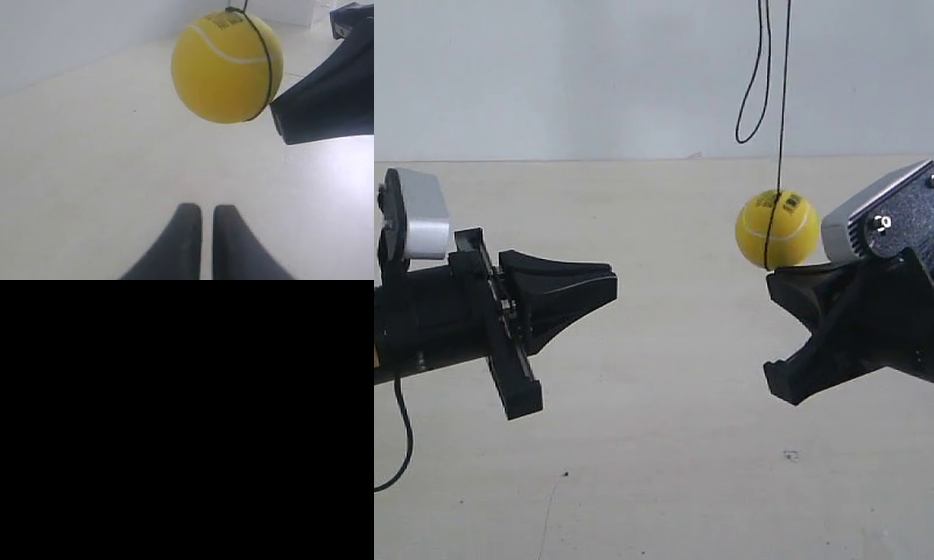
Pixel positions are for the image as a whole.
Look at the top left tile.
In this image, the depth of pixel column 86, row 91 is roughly 65.6 centimeters.
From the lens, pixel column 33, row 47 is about 65.0 centimeters away.
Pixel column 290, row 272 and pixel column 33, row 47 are 48.9 centimeters apart.
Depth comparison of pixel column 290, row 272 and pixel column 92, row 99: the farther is pixel column 92, row 99.
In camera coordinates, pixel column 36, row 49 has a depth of 65.5 centimeters.
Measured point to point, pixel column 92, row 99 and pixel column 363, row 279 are 43.2 centimeters apart.
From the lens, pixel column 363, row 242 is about 37.8 centimeters away.
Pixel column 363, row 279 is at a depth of 33.9 centimeters.
